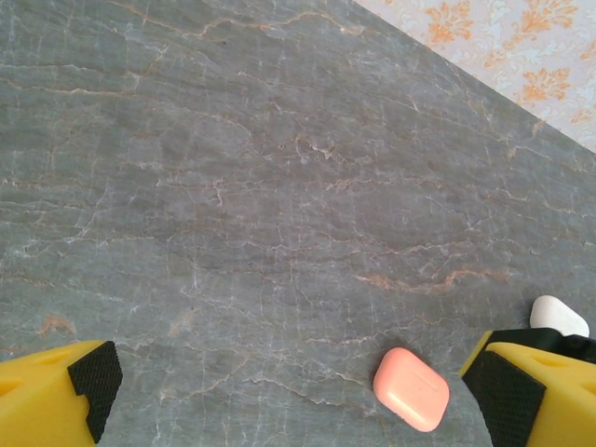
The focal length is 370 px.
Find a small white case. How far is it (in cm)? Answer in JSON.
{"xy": [551, 312], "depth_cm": 34.5}
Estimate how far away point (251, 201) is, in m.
0.299
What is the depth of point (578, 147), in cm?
48.9
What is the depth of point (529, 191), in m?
0.423
